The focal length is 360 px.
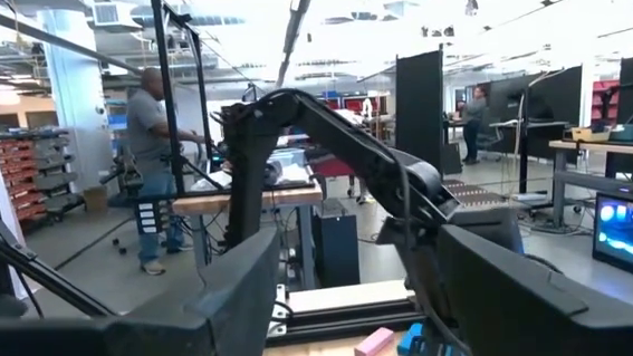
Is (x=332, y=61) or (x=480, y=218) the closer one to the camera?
(x=480, y=218)

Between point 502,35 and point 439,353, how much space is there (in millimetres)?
5358

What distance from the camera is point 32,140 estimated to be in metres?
4.265

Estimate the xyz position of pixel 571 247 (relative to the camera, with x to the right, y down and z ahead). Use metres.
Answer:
(2.094, 0.570, 2.911)

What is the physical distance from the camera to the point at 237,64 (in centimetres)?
514.0

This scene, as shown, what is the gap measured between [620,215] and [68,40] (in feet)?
20.090

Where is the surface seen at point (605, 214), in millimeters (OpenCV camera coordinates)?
(2169, 278, 2653)

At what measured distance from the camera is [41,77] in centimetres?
498.0

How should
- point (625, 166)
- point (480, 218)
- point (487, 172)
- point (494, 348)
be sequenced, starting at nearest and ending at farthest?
point (494, 348) → point (480, 218) → point (625, 166) → point (487, 172)

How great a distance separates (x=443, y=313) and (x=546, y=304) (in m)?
0.403

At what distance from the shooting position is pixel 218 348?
0.062 metres

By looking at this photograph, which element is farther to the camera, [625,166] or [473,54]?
[473,54]

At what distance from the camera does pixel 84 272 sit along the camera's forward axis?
310.8 cm

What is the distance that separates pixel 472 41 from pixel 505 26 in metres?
0.418

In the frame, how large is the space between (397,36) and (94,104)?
14.261ft

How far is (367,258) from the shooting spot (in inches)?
117.54

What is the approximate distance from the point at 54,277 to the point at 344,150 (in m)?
0.520

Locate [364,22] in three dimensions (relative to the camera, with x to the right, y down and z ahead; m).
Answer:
(0.659, -2.118, 4.943)

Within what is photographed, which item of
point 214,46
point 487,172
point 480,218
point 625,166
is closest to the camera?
point 480,218

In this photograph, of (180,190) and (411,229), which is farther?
(180,190)

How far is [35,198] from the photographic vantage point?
13.665 feet

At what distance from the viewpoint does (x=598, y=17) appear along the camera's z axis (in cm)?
425.2

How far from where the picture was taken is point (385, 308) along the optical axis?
0.686m
